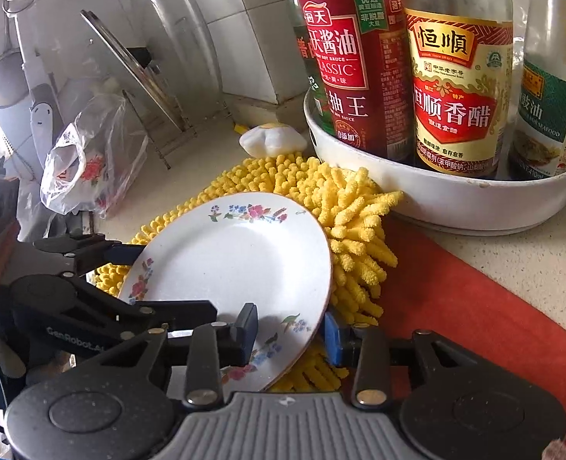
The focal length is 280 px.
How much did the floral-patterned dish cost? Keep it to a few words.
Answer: Can't tell from the photo
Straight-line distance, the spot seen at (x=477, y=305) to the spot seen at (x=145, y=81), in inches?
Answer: approximately 14.5 inches
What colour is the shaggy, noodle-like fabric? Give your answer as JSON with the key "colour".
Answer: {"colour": "yellow"}
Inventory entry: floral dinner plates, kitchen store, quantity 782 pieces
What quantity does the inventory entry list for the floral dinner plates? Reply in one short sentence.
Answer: The entry lists 782 pieces.
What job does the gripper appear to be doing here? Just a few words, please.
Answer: Wiping or handling a plate
